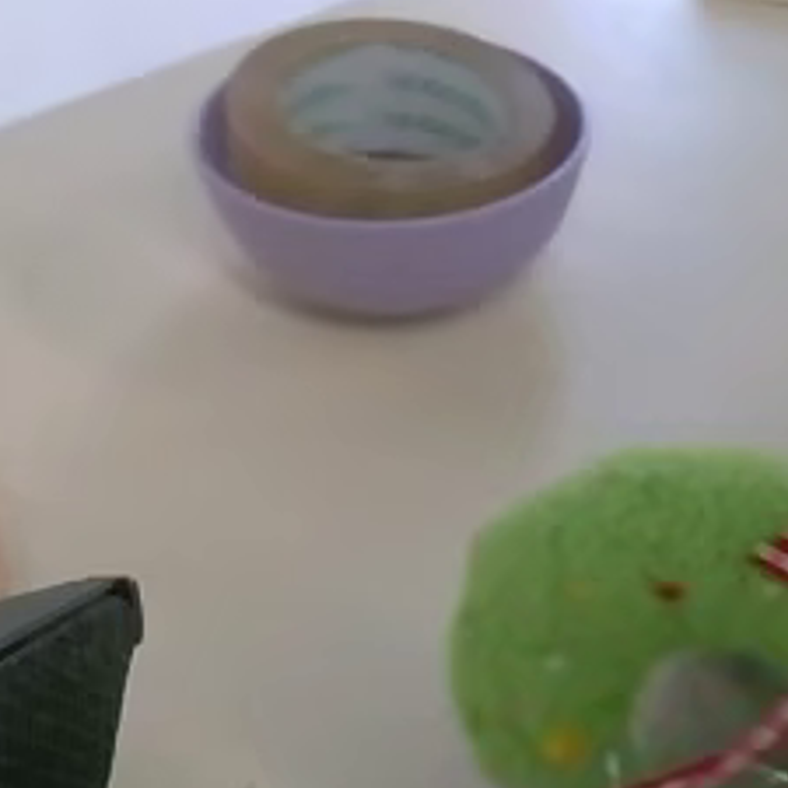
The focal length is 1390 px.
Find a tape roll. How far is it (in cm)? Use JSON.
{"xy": [365, 120], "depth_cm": 48.2}
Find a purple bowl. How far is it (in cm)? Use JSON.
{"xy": [422, 264], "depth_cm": 43.3}
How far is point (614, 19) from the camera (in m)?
0.644
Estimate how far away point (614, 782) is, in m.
0.159
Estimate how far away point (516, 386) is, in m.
0.444
